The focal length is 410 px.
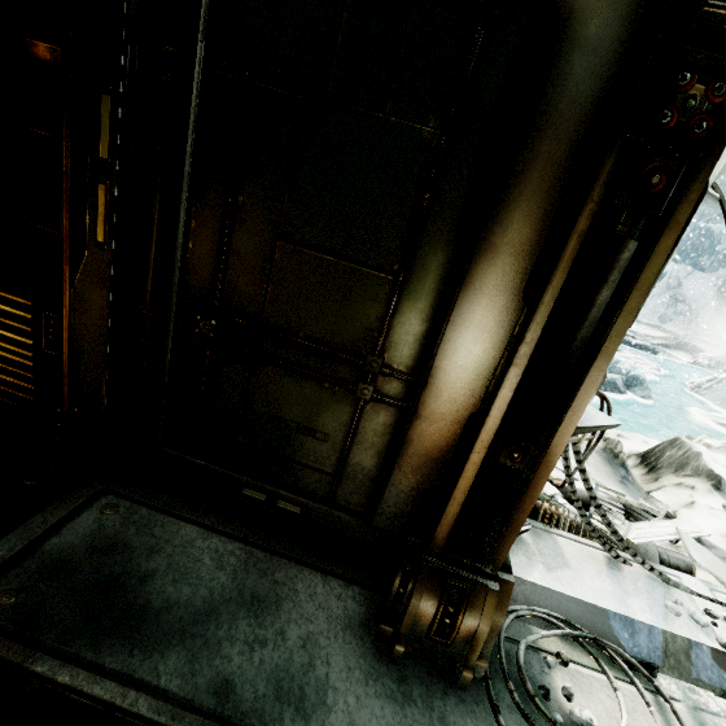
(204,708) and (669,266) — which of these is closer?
(204,708)

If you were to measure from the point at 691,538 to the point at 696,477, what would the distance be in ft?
7.54

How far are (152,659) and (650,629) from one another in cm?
245

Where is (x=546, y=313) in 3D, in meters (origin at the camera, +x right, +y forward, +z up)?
(0.60, 1.36, 0.16)

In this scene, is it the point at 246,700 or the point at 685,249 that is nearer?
the point at 246,700

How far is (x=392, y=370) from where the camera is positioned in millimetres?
1750

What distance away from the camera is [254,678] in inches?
56.8

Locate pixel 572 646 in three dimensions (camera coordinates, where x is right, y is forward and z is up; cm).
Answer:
(101, 194, -137)

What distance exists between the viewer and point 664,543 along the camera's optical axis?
354 centimetres

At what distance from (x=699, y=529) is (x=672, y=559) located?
1.84 feet

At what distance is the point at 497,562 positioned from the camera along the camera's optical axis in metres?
1.66

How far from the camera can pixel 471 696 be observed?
1.59 m

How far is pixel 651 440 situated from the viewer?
7014 mm

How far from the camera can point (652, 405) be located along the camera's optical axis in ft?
39.0

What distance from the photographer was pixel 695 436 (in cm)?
1058

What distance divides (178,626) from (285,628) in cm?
41

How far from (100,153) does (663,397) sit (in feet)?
55.3

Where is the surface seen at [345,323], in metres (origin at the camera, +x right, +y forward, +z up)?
(-0.07, 1.73, 0.16)

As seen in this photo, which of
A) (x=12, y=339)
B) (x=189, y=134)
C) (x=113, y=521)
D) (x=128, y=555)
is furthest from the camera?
(x=12, y=339)

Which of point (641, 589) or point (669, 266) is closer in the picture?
point (641, 589)

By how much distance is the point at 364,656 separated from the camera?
63.9 inches

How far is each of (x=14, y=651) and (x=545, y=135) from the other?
7.94 ft

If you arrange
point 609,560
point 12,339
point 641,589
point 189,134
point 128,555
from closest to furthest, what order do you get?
point 189,134, point 128,555, point 12,339, point 641,589, point 609,560
